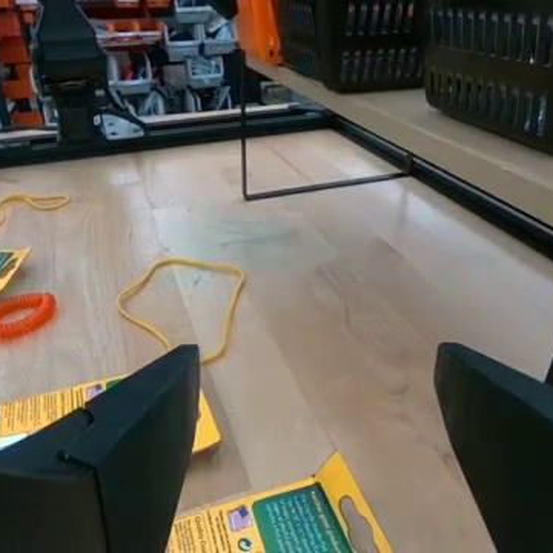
Operator: Up or down from the gripper's aim in the wrist cam: how far to the green label @ (294, 513)? Reply in plain English.
Robot: From the hand camera's perspective, the green label @ (294, 513) is offset from the gripper centerline by 12 centimeters down.
Operator: What is the depth gap between the gripper fingertips and the green label @ (294, 513), along the approach direction only? Reply in plain English.
Robot: The axial distance from the jaws to the green label @ (294, 513) is 7 centimeters.
